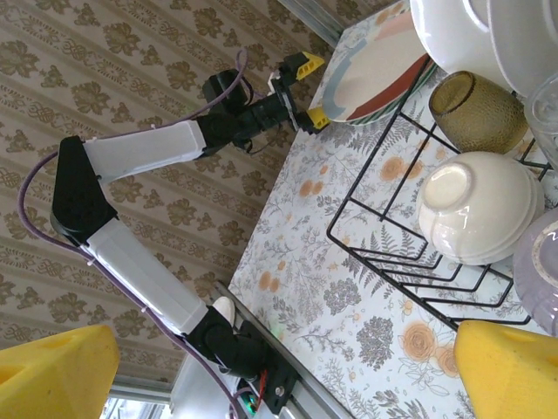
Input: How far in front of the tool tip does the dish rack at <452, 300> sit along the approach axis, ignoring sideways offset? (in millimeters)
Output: about 210 mm
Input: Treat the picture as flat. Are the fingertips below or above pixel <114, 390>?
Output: above
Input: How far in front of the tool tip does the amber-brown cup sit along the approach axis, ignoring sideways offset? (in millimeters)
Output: about 259 mm
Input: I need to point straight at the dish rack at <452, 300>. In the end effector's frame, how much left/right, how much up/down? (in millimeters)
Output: 179 mm to the right; 165 mm down
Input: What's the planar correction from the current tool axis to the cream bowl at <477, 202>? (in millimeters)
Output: 170 mm to the right; 47 mm down
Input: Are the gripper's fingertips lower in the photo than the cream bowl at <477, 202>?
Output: yes
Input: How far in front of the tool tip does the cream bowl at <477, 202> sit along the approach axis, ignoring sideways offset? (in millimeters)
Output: about 196 mm
